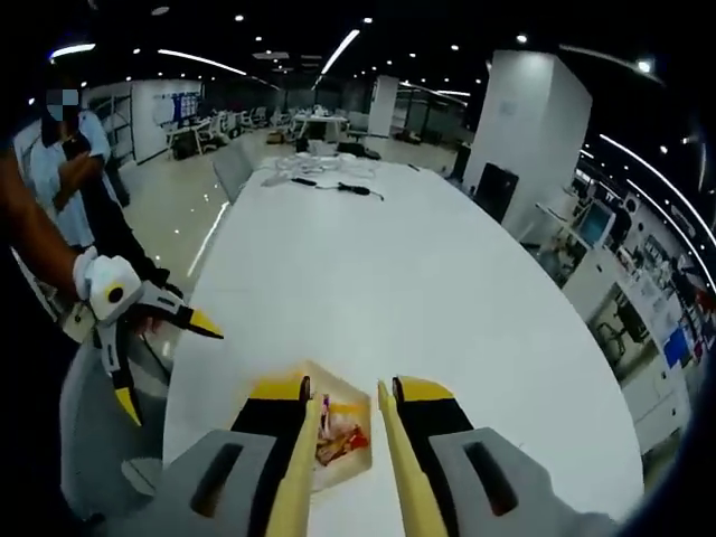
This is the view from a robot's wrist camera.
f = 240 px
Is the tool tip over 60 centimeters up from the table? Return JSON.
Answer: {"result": false}
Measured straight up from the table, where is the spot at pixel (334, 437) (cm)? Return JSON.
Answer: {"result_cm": 2.8}
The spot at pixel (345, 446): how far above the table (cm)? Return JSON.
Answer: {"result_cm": 3.2}
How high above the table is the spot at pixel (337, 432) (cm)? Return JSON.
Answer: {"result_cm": 2.8}
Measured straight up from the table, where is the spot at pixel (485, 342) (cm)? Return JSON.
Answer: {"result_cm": 0.0}
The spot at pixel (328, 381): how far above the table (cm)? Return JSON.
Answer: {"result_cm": 1.8}
